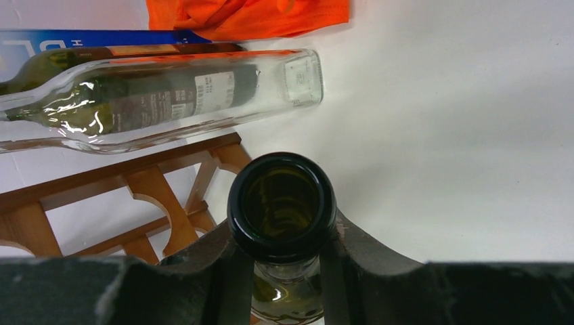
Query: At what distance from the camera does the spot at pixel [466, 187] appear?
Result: around 8.4in
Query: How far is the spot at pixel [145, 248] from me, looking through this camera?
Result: around 18.3in
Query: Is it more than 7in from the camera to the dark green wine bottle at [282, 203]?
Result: no
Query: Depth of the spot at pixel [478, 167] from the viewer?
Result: around 8.0in
